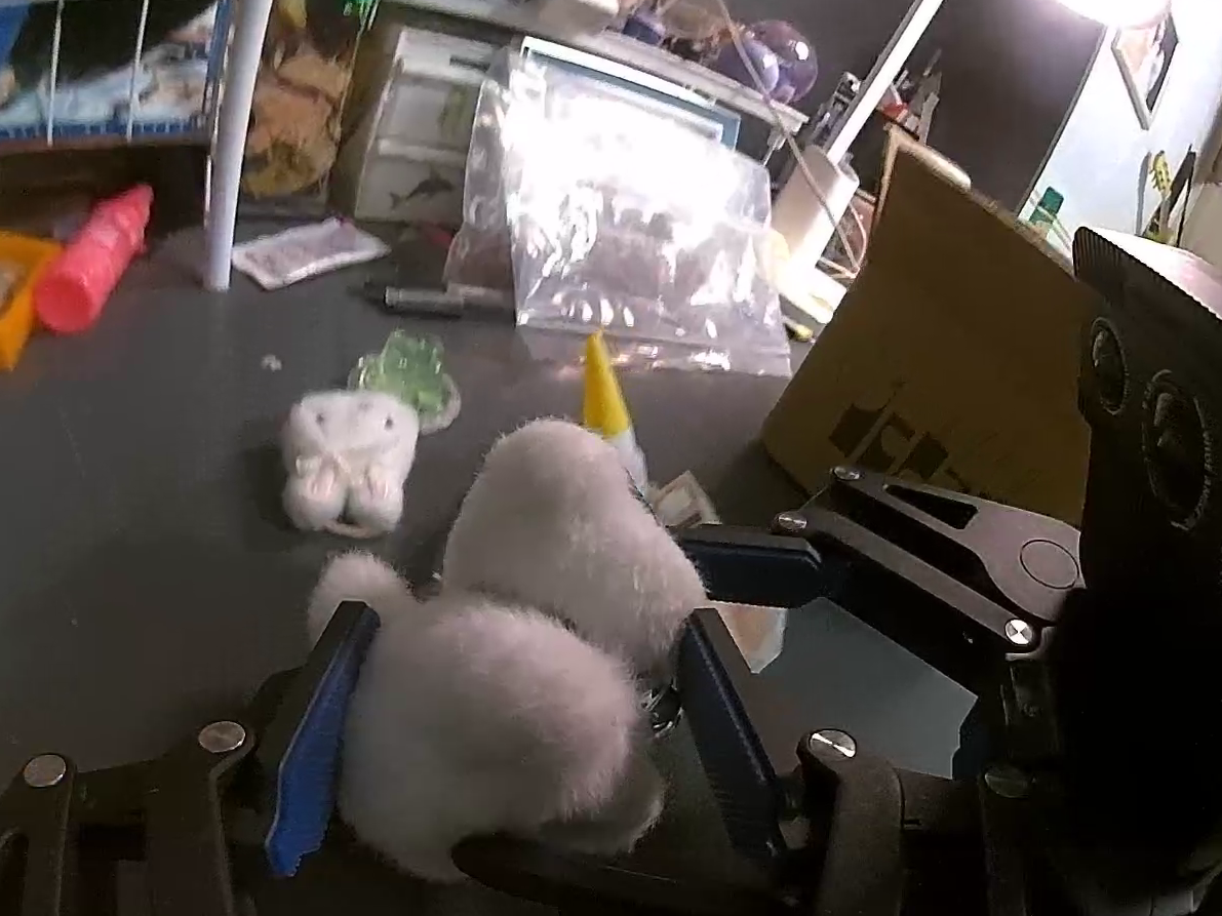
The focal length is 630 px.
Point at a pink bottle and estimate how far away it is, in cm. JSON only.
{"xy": [68, 301], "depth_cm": 20.5}
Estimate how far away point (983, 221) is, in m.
0.172
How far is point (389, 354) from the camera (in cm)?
24.6
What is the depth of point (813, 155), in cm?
48.7
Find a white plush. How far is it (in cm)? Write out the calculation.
Pixel: (347, 444)
Edge pixels: (336, 533), (356, 391)
Size in the image = sqrt((356 - 336)**2 + (533 - 391)**2) = 143 px
True size ~ 4.7 cm
Distance = focal length * true size / size in the image = 630 * 4.7 / 143 = 20.7 cm
